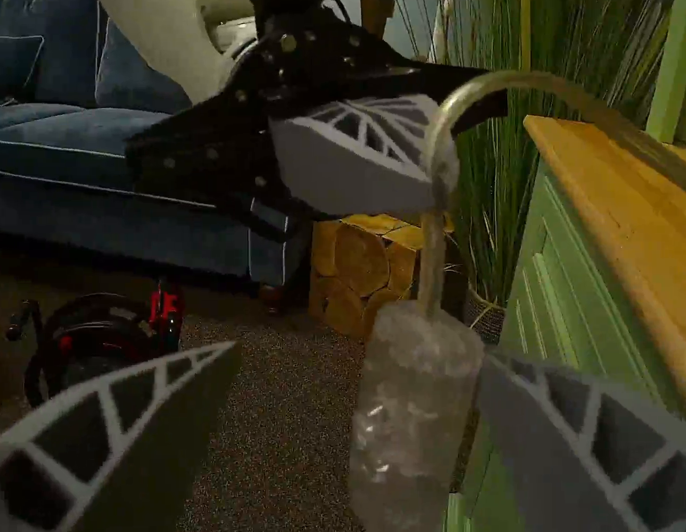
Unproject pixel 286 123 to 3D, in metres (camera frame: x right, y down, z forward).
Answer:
(-0.020, -0.048, 0.168)

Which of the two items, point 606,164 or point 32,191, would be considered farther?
point 32,191

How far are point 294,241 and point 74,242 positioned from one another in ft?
2.438

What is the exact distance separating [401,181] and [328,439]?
1124 mm

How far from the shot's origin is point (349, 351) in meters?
1.468

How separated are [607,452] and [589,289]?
352 millimetres

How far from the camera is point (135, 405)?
0.290 ft

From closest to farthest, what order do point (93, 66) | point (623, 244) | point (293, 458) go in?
point (623, 244), point (293, 458), point (93, 66)

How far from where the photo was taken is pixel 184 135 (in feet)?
0.566

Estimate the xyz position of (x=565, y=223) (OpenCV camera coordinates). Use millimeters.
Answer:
(224, -40, 495)

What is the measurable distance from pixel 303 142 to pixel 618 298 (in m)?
0.270

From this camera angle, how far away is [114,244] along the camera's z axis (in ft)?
5.125

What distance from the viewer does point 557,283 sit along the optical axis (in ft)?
1.671

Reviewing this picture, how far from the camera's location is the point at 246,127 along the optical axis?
18.1cm

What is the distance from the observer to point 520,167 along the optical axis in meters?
1.123

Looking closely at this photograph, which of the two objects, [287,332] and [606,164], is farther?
[287,332]

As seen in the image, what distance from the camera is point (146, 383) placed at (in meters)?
0.093

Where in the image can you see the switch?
[412,428]
